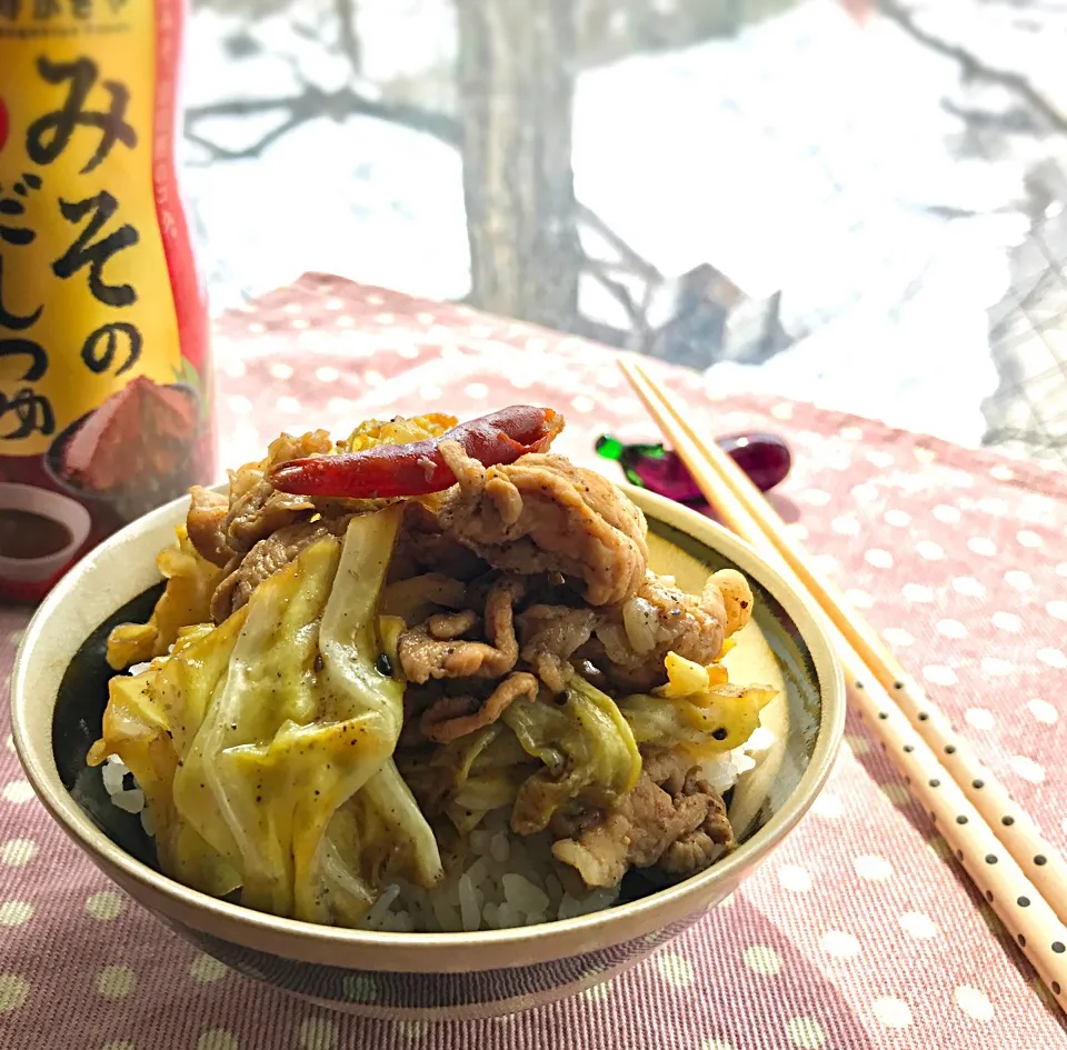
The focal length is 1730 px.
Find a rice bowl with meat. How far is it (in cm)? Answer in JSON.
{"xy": [428, 685], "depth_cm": 27.8}
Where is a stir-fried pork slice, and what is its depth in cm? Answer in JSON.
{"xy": [547, 521], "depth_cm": 27.6}
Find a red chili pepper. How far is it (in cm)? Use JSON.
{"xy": [419, 458], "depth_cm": 28.2}
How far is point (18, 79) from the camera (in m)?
0.340
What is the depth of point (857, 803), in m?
0.357
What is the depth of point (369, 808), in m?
0.271
